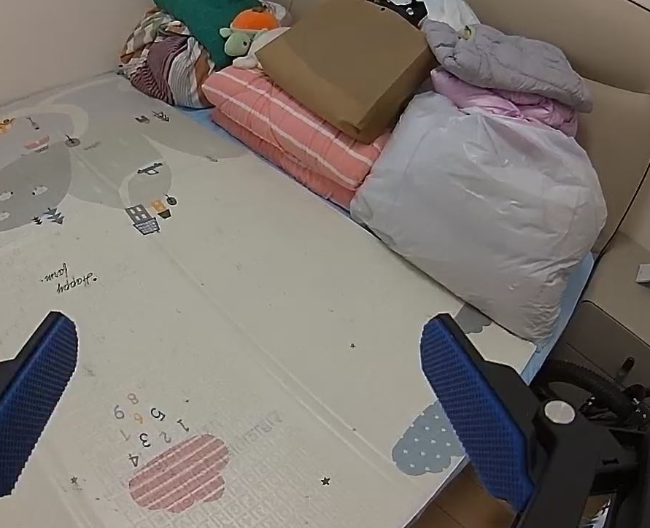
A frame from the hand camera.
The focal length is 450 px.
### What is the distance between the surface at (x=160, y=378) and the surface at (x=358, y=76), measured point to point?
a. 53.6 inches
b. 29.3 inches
b

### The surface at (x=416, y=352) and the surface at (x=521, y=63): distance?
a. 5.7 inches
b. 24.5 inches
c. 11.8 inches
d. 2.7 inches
b

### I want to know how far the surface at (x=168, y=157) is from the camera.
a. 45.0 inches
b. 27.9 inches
a

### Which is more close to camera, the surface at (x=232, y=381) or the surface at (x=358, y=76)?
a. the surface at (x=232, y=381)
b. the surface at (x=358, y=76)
a

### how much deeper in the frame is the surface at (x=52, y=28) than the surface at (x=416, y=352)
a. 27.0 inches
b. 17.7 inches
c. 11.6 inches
b

